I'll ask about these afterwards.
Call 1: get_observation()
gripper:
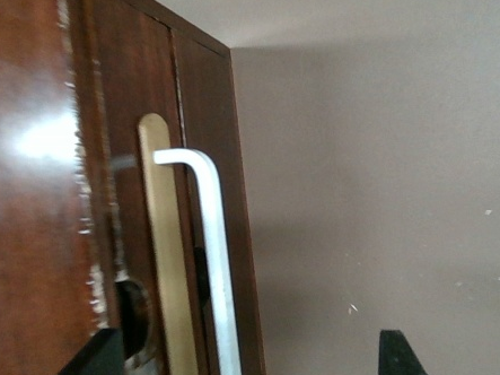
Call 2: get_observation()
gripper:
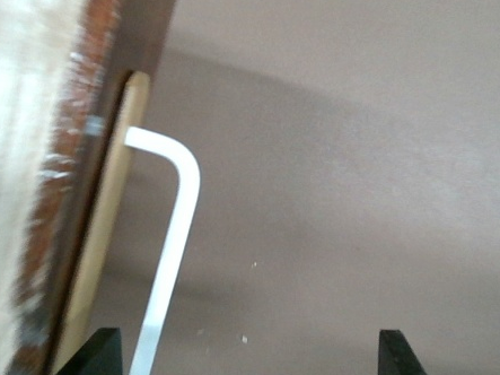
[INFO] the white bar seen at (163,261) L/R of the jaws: Left
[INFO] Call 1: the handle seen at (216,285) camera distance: 24 cm
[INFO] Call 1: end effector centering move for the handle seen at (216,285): Left: 2 cm, up: 0 cm
